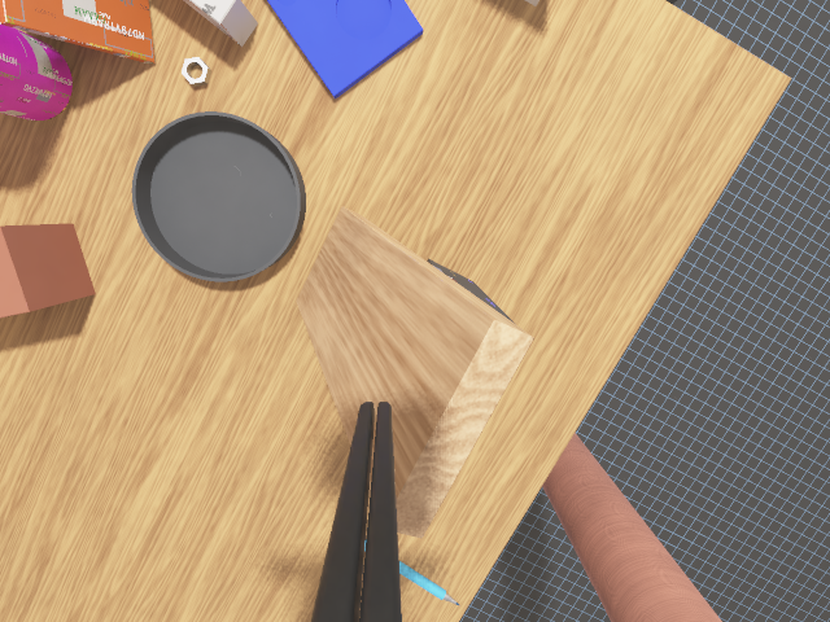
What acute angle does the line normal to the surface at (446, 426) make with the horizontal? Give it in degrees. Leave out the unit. 73
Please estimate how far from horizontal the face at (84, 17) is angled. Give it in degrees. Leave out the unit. 64
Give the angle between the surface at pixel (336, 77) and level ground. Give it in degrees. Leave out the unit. 0
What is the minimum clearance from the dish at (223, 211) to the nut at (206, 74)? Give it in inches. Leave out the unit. 0.9
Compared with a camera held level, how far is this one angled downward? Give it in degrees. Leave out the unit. 80
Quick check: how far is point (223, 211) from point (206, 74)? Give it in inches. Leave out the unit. 3.6
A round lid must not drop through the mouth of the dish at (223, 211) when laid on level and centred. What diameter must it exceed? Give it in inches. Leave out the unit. 4.3
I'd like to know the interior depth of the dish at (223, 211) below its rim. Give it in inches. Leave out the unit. 0.9
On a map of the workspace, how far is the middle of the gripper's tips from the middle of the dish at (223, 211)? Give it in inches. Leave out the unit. 5.2
